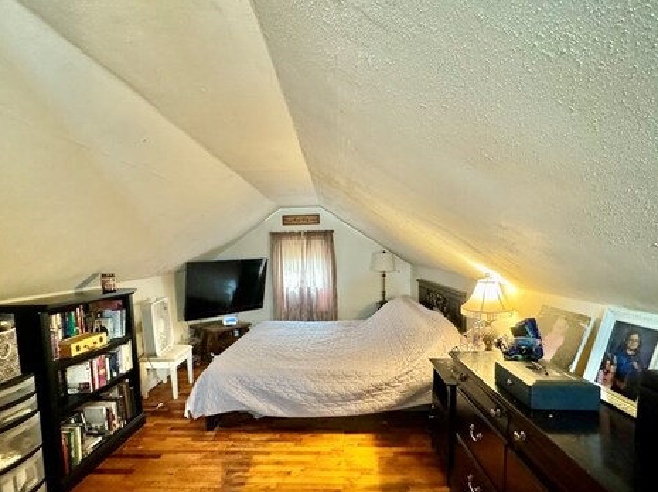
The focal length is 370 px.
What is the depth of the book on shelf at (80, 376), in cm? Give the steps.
Endpoints: (77, 364), (81, 393)
Actual size ~ 21.5 cm
Size in pixels = sqrt((81 - 77)**2 + (393 - 364)**2) = 29 px
Distance from the camera = focal length * actual size / size in pixels = 370 * 21.5 / 29 = 274.3 cm
